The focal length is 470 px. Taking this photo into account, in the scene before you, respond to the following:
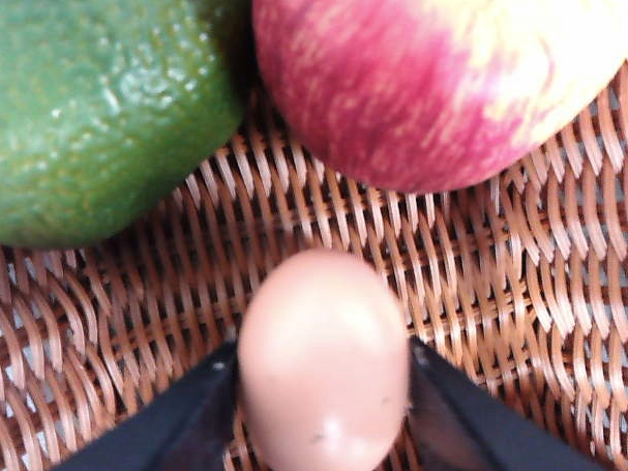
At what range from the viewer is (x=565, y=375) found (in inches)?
5.30

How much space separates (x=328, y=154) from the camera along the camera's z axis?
3.60 inches

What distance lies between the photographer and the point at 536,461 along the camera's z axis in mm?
71

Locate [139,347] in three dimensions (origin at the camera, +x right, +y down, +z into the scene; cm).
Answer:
(-5.2, 3.3, 14.1)

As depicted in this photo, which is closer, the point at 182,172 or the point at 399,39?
the point at 399,39

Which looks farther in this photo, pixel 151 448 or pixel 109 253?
pixel 109 253

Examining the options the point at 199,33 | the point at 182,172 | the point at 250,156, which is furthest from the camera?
the point at 250,156

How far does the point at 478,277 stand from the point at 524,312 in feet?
0.056

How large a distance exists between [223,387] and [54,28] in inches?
3.04

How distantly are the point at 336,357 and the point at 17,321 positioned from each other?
0.276 ft

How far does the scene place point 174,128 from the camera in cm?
9.6

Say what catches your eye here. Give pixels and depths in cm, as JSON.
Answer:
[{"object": "woven wicker basket", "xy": [521, 301], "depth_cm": 13.9}, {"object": "apple", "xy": [438, 78], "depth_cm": 6.8}]

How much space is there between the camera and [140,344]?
14.0cm

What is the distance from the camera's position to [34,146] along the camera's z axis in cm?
8.5

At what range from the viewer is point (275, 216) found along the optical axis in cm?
13.8

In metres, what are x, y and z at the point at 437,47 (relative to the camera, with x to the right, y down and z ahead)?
(0.017, -0.026, 0.066)

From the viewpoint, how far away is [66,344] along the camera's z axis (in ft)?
0.435

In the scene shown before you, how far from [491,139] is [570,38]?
1.7 cm
